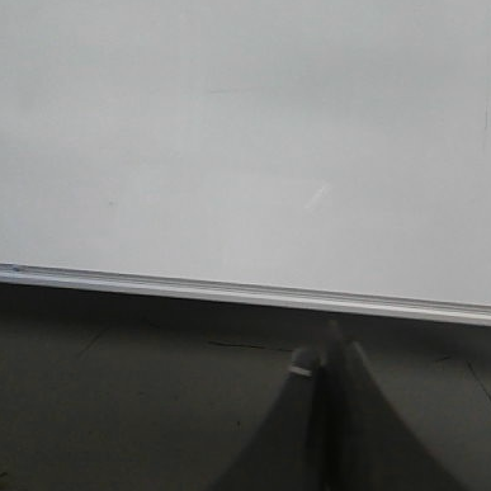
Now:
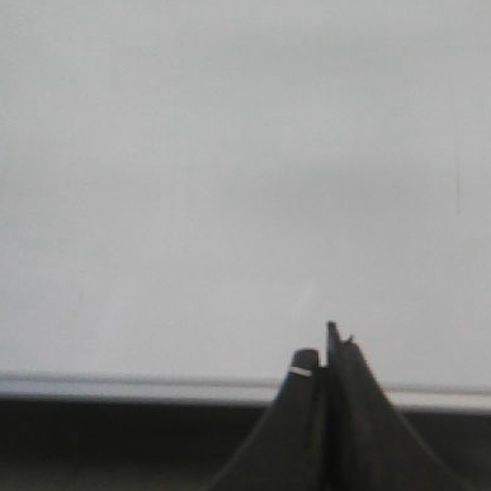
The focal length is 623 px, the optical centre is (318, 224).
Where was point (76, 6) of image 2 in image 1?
out of view
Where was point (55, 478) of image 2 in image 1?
[80, 338]
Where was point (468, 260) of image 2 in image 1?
[490, 187]
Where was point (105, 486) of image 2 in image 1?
[127, 347]
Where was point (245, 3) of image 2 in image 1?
out of view
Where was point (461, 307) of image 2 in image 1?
[477, 231]
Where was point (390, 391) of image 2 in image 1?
[401, 302]
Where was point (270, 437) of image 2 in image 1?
on the gripper
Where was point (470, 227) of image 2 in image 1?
out of view
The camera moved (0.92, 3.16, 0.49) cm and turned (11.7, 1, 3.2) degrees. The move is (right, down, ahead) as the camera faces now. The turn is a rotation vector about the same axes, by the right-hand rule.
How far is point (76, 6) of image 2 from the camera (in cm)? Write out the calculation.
Match in image 1: out of view, so can't triangulate
Depth by eye ≈ 38.6 cm
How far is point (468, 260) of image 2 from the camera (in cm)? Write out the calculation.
Match in image 1: (490, 187)
Lens distortion: small
Corrected for the turn = (490, 187) rotated by (-11.7, -1, -3.2) degrees = (481, 305)
Parallax in y = 305 - 260 = 45 px
Pixels from centre = 305 - 224 = 81 px
Depth = (focal length · move down - pixels from centre · move ahead) / parallax = (623 · 3.16 - 81 · 0.49) / 45 = (1968.68 - 39.69) / 45 = 1928.99 / 45 = 42.9 cm
